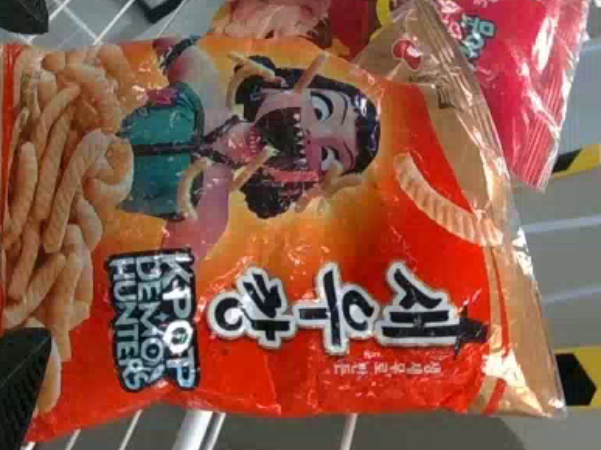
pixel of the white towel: no white towel in view
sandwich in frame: no
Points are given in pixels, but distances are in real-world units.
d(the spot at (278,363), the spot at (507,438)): 81.8 cm
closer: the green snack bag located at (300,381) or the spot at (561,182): not in this picture
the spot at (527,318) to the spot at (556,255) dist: 145.1 cm
